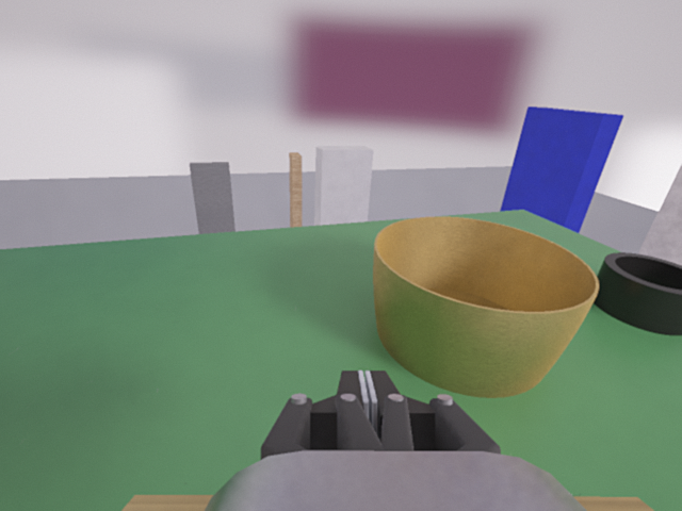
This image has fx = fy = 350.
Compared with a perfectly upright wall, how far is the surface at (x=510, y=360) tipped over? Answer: 7°.
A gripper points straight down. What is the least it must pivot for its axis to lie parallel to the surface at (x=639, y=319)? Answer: 0°.
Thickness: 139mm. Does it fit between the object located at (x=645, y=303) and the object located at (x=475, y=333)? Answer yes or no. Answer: No.
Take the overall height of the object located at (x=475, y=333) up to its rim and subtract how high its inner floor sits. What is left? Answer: 85mm.
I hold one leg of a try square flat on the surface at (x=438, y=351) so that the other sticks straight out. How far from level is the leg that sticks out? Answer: 7°.
